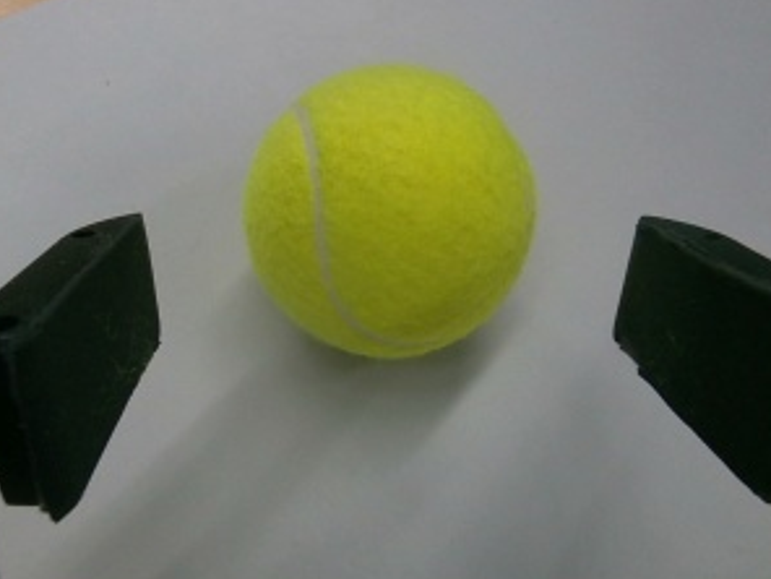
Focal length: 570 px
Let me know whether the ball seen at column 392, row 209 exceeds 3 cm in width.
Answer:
yes
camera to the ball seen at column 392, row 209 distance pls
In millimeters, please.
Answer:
105 mm
